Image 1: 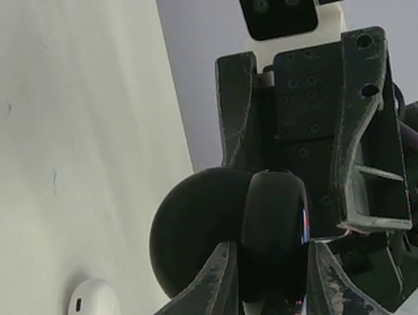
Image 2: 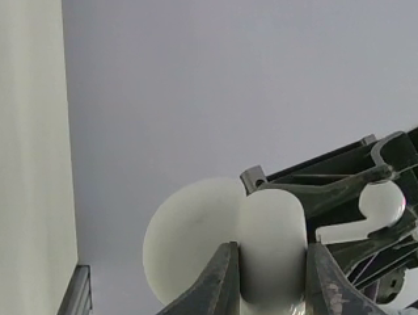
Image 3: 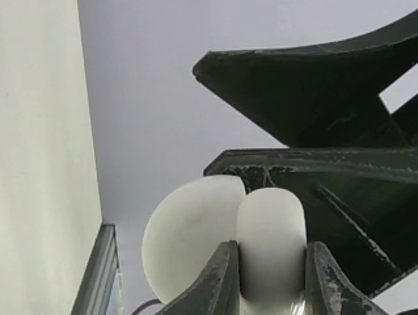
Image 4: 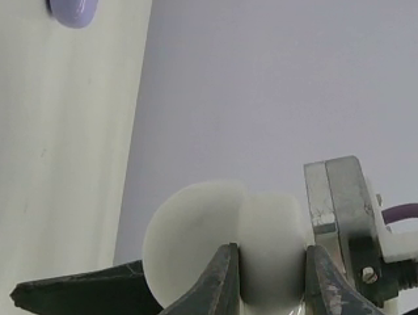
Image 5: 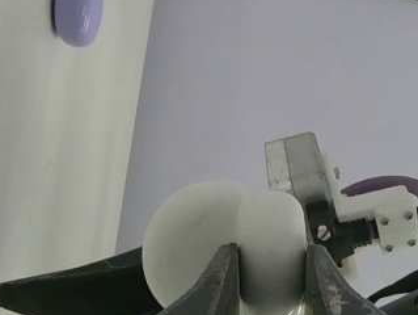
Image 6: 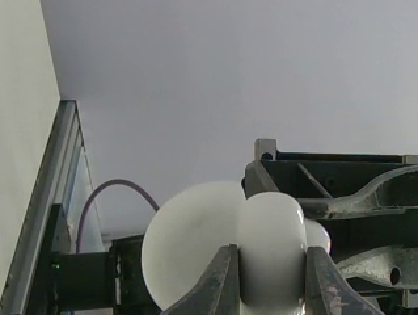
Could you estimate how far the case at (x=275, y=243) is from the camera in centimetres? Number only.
13.6
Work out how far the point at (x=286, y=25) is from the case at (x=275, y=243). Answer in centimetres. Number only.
65.2
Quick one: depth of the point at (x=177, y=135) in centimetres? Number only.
85.3
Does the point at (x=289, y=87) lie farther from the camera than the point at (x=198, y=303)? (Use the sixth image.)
yes
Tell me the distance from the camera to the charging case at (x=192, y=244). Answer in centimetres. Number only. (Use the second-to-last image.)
15.5
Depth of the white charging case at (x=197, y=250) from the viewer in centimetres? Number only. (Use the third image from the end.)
15.5
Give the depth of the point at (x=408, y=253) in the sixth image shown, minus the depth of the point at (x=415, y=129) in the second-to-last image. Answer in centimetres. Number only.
-70.2
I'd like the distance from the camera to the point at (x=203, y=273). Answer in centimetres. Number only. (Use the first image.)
11.4
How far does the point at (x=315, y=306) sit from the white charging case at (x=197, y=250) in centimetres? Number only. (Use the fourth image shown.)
6.5
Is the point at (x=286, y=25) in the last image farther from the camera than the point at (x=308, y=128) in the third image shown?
yes
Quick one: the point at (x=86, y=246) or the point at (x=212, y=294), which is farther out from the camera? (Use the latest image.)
point at (x=86, y=246)
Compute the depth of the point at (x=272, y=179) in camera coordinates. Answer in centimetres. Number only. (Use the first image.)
14.6
